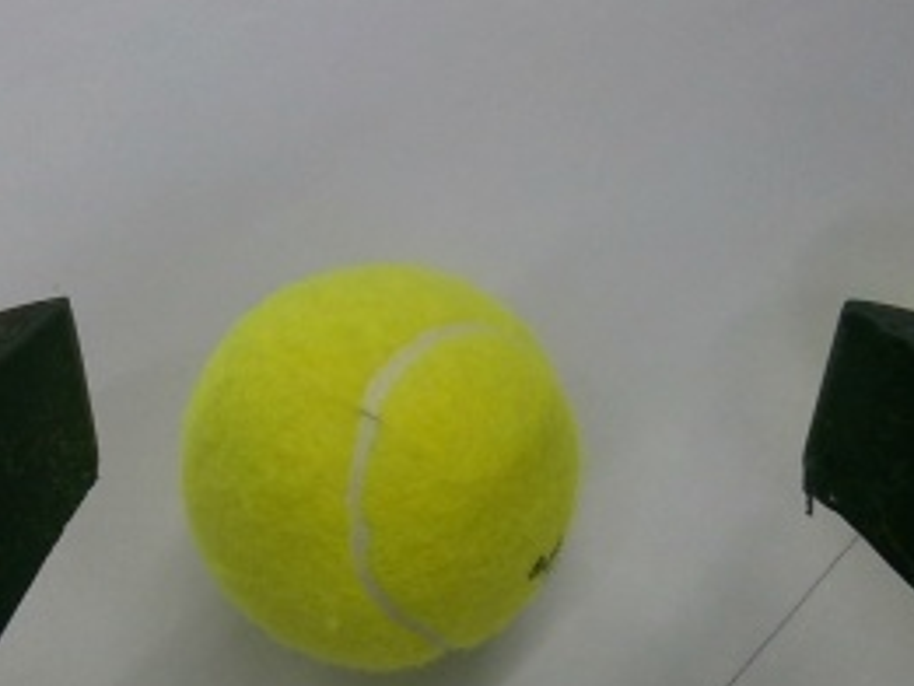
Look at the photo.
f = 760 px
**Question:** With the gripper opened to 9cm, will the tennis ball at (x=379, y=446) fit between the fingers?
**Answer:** Yes.

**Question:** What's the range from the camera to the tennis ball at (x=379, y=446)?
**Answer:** 9.9cm or so.

